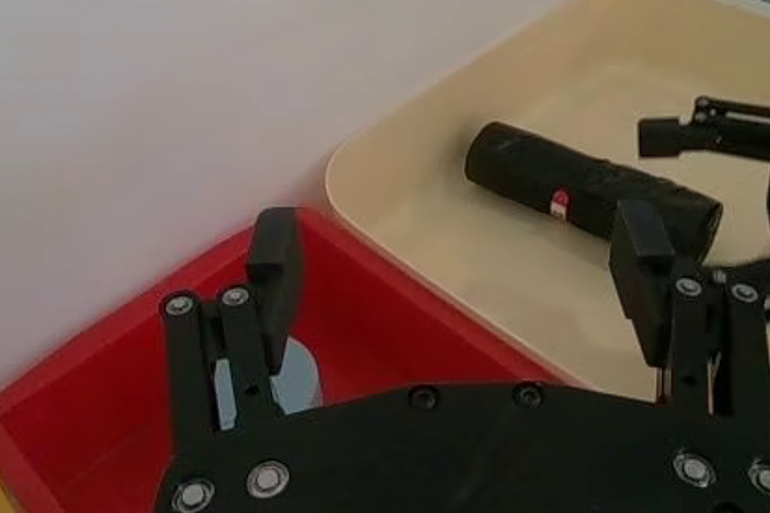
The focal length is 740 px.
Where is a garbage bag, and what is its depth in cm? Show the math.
Position in the image: (590, 196)
Edge pixels: (579, 227), (603, 159)
Size in the image = sqrt((603 - 579)^2 + (227 - 159)^2) = 72 px
Physical size: about 5.0 cm
Depth = focal length * physical size / size in the image = 740 * 5.0 / 72 = 51.4 cm
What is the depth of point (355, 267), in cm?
38.5
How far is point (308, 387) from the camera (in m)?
0.307
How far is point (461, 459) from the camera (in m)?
0.109
